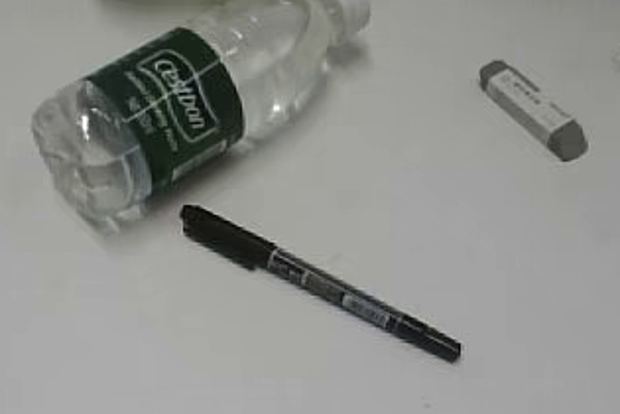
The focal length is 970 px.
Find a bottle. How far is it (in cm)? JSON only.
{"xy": [227, 75], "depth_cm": 43.0}
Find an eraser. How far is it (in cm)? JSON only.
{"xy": [506, 85], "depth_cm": 47.9}
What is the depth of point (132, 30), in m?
0.519
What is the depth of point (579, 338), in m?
0.409
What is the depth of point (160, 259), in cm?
43.4
